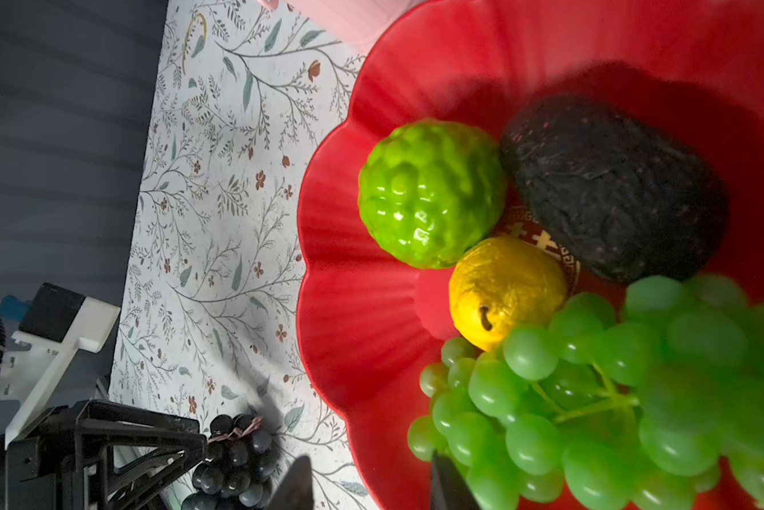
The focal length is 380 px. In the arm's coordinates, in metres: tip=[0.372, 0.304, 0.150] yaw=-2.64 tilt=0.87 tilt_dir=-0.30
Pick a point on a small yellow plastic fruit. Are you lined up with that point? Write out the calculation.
Small yellow plastic fruit: pixel (509, 289)
Going straight down, the gripper lands at: (485, 414)
Offset right in the picture ≈ 0.009 m
Offset up in the picture ≈ 0.045 m
Picture right, in the arm's axes = (cos(yaw), sin(yaw)) = (cos(-2.64), sin(-2.64)) = (-0.877, -0.481)
Picture up, in the arm's axes = (-sin(yaw), cos(yaw)) = (0.481, -0.877)
Move = offset right · picture right + offset up · picture up = 0.009 · (-0.877, -0.481) + 0.045 · (0.481, -0.877) = (0.014, -0.044) m
Goal = tip + move = (0.372, 0.304) + (0.014, -0.044) = (0.386, 0.260) m
Length of the move = √(0.014² + (-0.044)²) = 0.046 m
Lined up (within 0.02 m)? 0.046 ≥ 0.02, so no
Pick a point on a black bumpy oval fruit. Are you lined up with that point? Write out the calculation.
Black bumpy oval fruit: pixel (628, 199)
Going straight down, the gripper lands at: (485, 414)
Offset right in the picture ≈ 0.051 m
Offset up in the picture ≈ 0.072 m
Picture right, in the arm's axes = (cos(yaw), sin(yaw)) = (cos(-2.64), sin(-2.64)) = (-0.877, -0.481)
Picture up, in the arm's axes = (-sin(yaw), cos(yaw)) = (0.481, -0.877)
Move = offset right · picture right + offset up · picture up = 0.051 · (-0.877, -0.481) + 0.072 · (0.481, -0.877) = (-0.010, -0.088) m
Goal = tip + move = (0.372, 0.304) + (-0.010, -0.088) = (0.362, 0.216) m
Length of the move = √((-0.010)² + (-0.088)²) = 0.089 m
Lined up (within 0.02 m)? 0.089 ≥ 0.02, so no
